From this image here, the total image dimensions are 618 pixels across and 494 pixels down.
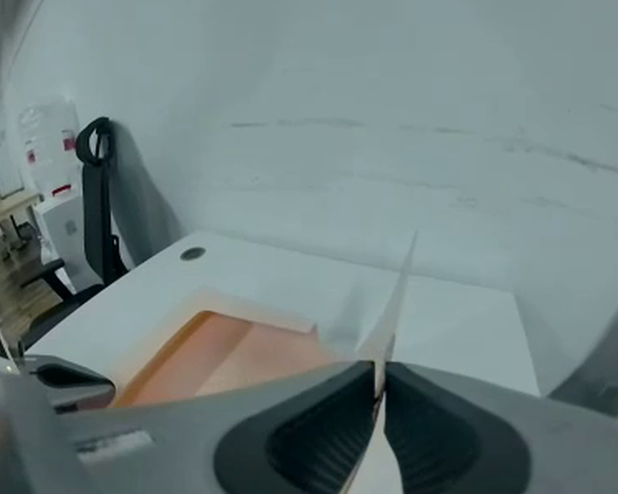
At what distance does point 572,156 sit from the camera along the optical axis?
25.7 centimetres

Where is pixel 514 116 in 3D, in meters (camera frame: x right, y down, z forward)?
(0.329, -0.223, 0.289)

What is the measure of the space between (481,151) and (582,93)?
21.4cm

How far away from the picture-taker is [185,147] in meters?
0.687

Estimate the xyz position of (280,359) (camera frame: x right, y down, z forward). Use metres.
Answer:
(-0.049, 0.169, 0.373)

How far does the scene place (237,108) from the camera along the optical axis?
54.9cm

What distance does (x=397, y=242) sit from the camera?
504 millimetres

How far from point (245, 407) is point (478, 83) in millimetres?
487

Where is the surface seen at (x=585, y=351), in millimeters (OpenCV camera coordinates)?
(684, 294, 363)

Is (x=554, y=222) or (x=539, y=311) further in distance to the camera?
(x=539, y=311)

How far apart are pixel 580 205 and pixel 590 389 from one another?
2.106 ft

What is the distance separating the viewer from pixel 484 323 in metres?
0.362

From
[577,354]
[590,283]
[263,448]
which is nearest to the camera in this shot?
[263,448]

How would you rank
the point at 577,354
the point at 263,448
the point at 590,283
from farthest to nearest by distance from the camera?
the point at 577,354, the point at 590,283, the point at 263,448

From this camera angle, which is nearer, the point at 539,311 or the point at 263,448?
the point at 263,448

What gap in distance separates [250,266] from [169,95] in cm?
53.8

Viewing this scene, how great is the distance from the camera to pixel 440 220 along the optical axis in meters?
0.437

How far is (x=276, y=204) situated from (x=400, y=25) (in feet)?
1.504

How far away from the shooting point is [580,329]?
13.97 inches

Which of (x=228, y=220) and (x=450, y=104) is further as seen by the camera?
(x=228, y=220)

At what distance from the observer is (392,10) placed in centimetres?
31.0

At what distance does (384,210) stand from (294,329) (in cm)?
29.1

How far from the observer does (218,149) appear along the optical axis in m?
0.629
